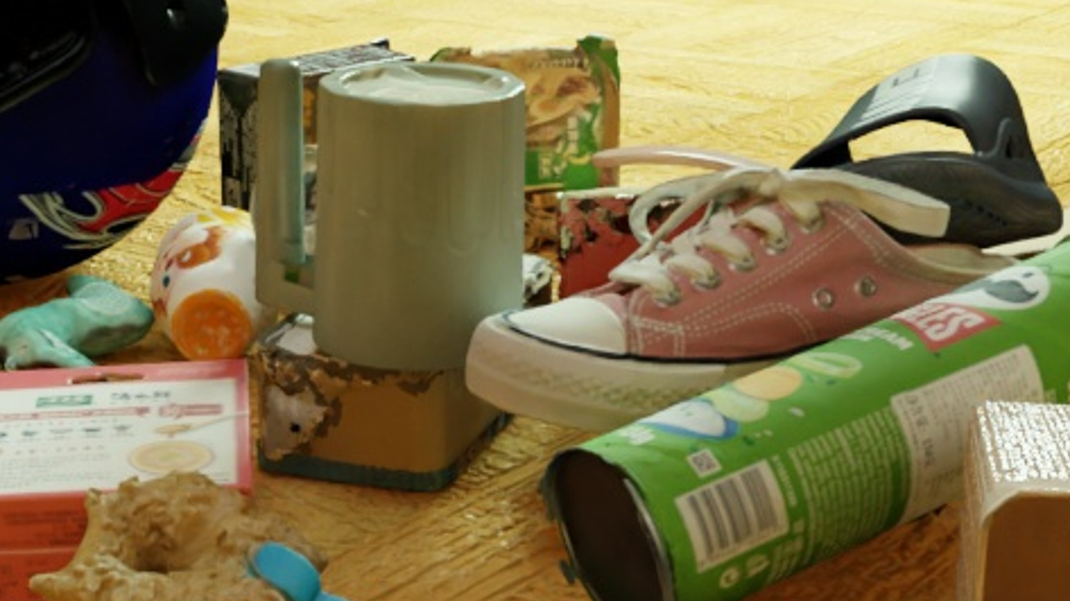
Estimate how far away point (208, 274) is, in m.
0.926
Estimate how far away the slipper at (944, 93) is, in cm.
93.7
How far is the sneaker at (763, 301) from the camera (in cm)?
78.3
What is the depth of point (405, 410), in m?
0.860
